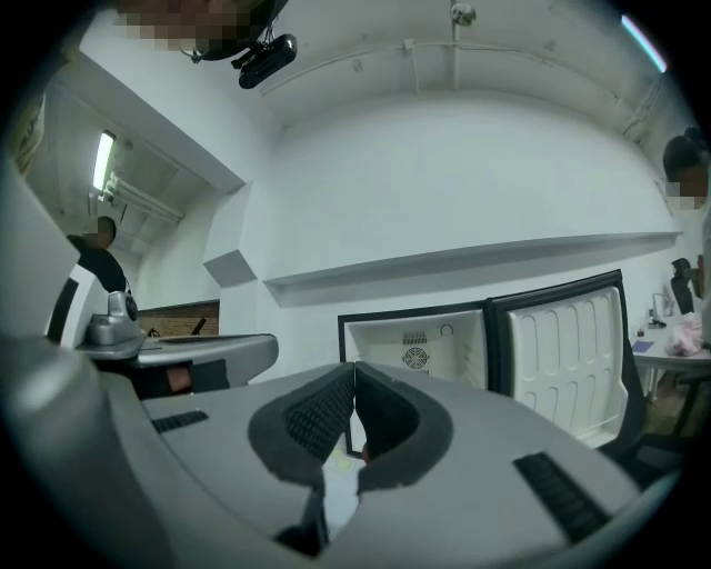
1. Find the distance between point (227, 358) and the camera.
Roughly 8.3 cm
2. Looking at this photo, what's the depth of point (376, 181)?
Roughly 79.5 cm
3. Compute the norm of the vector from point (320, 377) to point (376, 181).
Roughly 92.5 cm
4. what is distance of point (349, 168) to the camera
Roughly 86.6 cm
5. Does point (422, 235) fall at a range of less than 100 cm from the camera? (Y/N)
Y
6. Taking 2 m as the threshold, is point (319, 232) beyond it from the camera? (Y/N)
N
